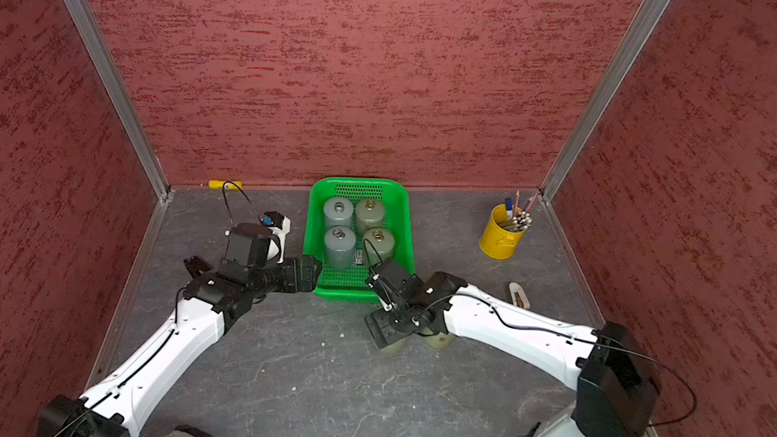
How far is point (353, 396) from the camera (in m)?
0.852
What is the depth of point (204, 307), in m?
0.548
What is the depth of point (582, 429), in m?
0.483
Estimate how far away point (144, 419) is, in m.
0.452
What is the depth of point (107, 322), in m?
0.996
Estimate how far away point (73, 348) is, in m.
0.857
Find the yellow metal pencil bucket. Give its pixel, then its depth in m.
(497, 241), 1.018 m
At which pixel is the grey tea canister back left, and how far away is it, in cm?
(338, 211), 105.9 cm
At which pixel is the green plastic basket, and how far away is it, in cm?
(393, 193), 111.1 cm
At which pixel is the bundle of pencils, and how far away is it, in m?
(517, 219), 0.941 m
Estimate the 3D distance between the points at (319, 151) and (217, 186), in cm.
34.5
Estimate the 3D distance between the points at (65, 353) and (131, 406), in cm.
53.7
